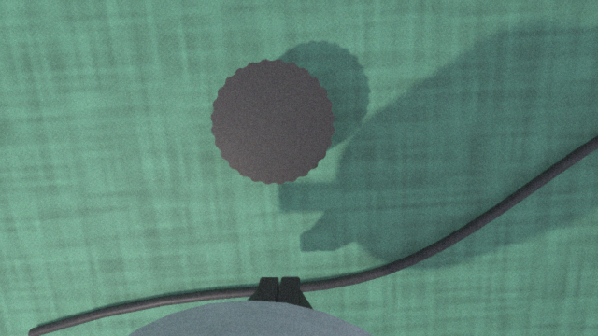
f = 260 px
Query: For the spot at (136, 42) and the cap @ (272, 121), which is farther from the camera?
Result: The spot at (136, 42) lies farther out.
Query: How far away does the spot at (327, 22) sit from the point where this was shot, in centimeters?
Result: Somewhere near 13.2 centimeters.
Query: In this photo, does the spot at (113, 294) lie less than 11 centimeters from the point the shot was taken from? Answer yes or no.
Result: No.
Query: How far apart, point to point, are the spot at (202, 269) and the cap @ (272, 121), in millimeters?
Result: ~103 millimeters
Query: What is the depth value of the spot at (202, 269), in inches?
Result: The camera is 6.0 inches from the spot at (202, 269).
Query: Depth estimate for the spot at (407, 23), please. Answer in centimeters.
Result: The depth is 13.2 centimeters.
